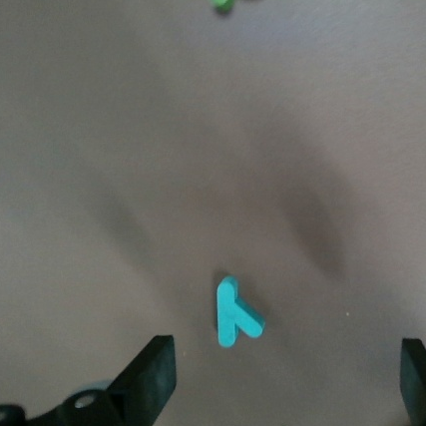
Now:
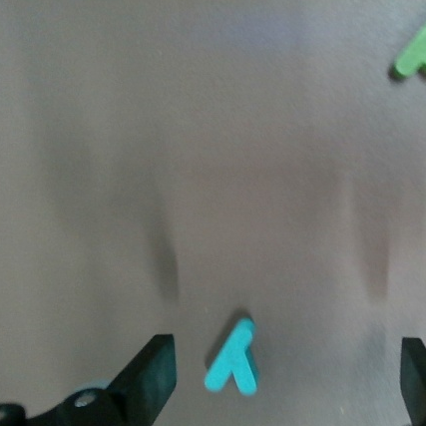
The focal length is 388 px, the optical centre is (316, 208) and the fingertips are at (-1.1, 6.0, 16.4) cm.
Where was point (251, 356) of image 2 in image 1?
[246, 304]
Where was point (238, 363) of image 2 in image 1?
[236, 315]
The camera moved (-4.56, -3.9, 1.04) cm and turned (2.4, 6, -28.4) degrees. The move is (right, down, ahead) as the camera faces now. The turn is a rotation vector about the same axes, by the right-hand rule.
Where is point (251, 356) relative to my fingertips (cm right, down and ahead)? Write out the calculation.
In image 1: (246, 304)
Lens distortion: small
Without the rotation = (246, 304) rotated by (-2.4, -6, 28.4) degrees = (161, 267)
Parallax in x = 161 − 251 = -90 px
Pixels from centre = 161 − 316 = -155 px
Depth = (focal length × move right − pixels from centre × move ahead) ÷ parallax = (388 × (-4.56) − (-155) × 1.04) ÷ (-90) = (-1769.28 − (-161.2)) ÷ (-90) = -1608.08 ÷ (-90) = 17.9 cm
Right of the camera = (x − centre x) × depth ÷ focal length = (251 − 316) × 17.9 ÷ 388 = -3.0 cm
Down from the camera = (y − centre y) × depth ÷ focal length = (356 − 208) × 17.9 ÷ 388 = 6.8 cm
Offset = (right, down, depth) − fingertips = (-3.0, 6.8, 17.9) − (-1.1, 6.0, 16.4) = (-1.9, 0.8, 1.5) cm
Between the fingers? maybe
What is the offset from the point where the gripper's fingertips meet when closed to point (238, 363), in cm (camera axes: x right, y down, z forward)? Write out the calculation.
In image 1: (236, 315)
Lens distortion: small
Without the rotation = (236, 315) rotated by (-2.4, -6, 28.4) degrees = (145, 272)
Parallax in x = 145 − 238 = -93 px
Pixels from centre = 145 − 316 = -171 px
Depth = (focal length × move right − pixels from centre × move ahead) ÷ parallax = (388 × (-4.56) − (-171) × 1.04) ÷ (-93) = (-1769.28 − (-177.84)) ÷ (-93) = -1591.44 ÷ (-93) = 17.1 cm
Right of the camera = (x − centre x) × depth ÷ focal length = (238 − 316) × 17.1 ÷ 388 = -3.4 cm
Down from the camera = (y − centre y) × depth ÷ focal length = (363 − 208) × 17.1 ÷ 388 = 6.8 cm
Offset = (right, down, depth) − fingertips = (-3.4, 6.8, 17.1) − (-1.1, 6.0, 16.4) = (-2.3, 0.8, 0.7) cm
Between the fingers? maybe
